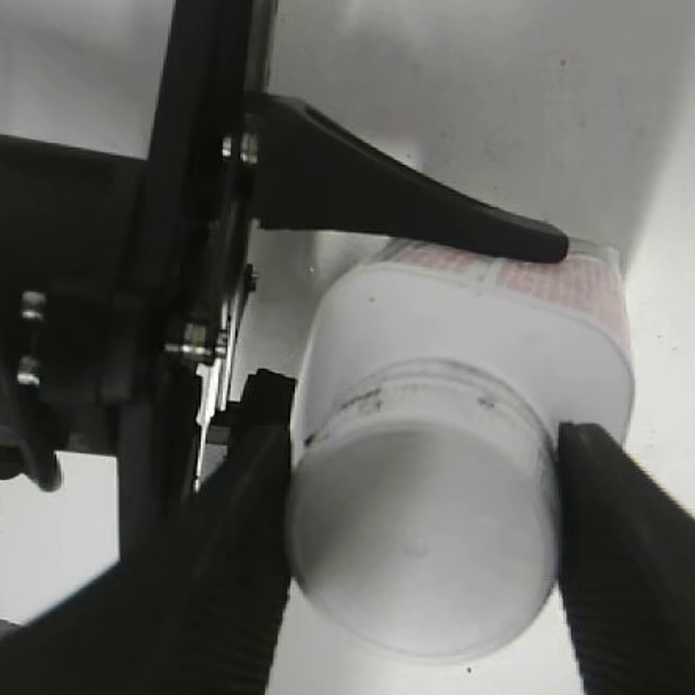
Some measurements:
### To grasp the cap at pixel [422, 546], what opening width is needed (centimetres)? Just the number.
3.7

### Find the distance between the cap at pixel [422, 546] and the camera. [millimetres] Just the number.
106

